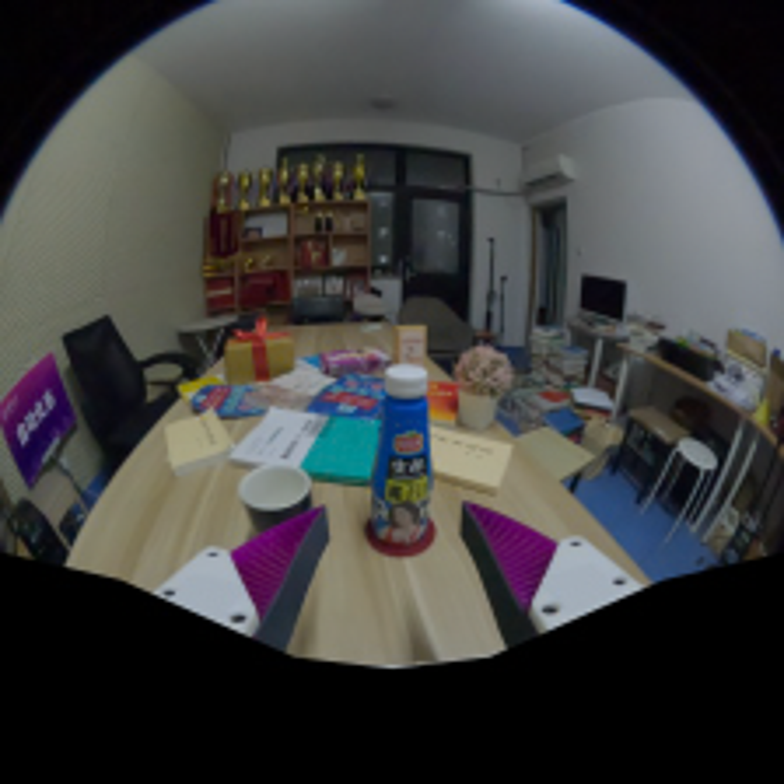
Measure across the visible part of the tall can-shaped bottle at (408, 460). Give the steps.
True size ≈ 5.0 cm
Edge pixels: (379, 460), (428, 460)
Size in pixels = 428 − 379 = 49 px
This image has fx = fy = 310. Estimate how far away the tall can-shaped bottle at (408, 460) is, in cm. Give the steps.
Depth = focal length × true size ÷ size in pixels = 310 × 5.0 ÷ 49 = 31.6 cm
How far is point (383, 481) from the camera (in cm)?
31.3
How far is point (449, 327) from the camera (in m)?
2.911
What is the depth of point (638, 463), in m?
1.589
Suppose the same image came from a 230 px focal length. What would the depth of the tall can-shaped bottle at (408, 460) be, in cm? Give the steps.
Depth = focal length × true size ÷ size in pixels = 230 × 5.0 ÷ 49 = 23.5 cm
